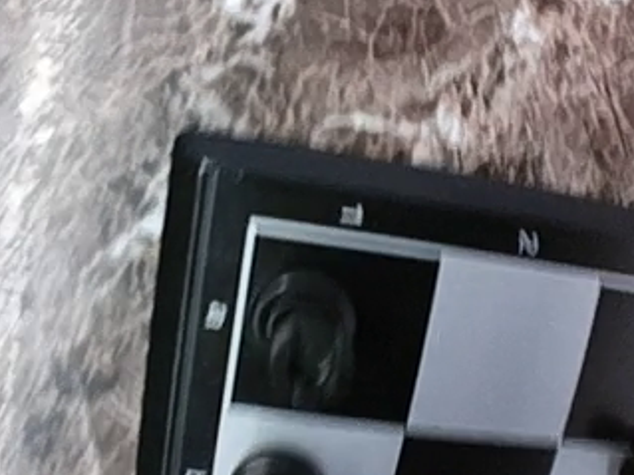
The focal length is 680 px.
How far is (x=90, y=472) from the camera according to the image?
0.430 ft

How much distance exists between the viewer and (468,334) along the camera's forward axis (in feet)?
0.382

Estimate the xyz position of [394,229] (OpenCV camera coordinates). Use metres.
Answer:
(0.013, -0.001, 0.113)

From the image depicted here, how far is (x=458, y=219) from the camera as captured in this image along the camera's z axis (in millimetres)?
114

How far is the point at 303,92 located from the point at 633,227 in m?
0.066

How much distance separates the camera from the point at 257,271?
0.366 feet

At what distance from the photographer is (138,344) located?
128 millimetres

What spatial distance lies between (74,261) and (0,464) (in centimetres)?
4.9

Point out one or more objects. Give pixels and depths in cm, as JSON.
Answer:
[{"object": "board", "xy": [501, 366], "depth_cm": 11.8}]

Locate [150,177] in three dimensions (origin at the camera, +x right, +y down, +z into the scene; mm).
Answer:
(-31, -11, 124)

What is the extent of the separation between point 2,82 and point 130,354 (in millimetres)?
59

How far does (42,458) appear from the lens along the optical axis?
0.130 meters

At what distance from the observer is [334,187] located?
111mm

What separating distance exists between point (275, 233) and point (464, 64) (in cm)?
5.0

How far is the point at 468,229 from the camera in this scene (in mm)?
114
